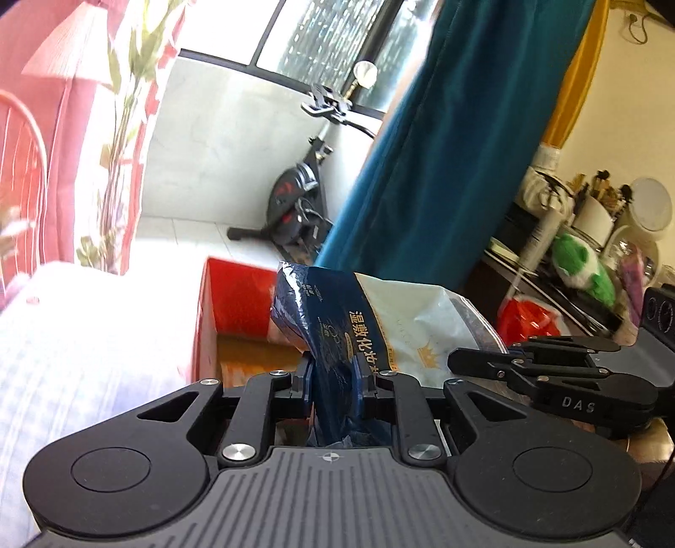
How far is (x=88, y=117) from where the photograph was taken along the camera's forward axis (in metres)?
0.38

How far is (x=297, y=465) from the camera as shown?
0.06 metres

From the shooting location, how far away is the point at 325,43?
1770 mm

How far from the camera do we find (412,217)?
0.54 m

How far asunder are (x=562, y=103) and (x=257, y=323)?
1.15 metres

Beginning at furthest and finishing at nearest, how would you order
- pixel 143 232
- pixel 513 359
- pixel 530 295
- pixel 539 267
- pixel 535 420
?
1. pixel 143 232
2. pixel 539 267
3. pixel 530 295
4. pixel 513 359
5. pixel 535 420

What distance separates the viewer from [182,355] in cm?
38.0

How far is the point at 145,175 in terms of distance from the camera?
1588 millimetres

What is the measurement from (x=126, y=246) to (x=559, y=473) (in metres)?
1.06

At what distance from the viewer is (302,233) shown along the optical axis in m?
1.70

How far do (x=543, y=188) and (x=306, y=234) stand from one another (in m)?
1.27

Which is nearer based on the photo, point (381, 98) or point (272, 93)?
point (272, 93)

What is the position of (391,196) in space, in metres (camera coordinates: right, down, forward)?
(0.100, -0.148, 0.510)

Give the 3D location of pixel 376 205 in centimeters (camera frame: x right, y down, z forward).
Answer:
(7.5, -13.2, 51.4)

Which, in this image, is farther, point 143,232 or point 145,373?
point 143,232

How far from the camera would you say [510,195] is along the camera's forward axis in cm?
50.1

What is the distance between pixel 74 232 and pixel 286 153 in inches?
66.69

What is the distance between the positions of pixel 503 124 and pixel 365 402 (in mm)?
535

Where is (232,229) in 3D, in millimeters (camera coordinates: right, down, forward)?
(-628, -345, 1891)

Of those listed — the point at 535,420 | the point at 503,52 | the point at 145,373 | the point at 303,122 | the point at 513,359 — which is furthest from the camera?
the point at 303,122

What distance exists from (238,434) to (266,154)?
6.893ft

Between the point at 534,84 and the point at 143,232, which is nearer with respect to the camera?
the point at 534,84

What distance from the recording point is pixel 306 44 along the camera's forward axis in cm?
171.5
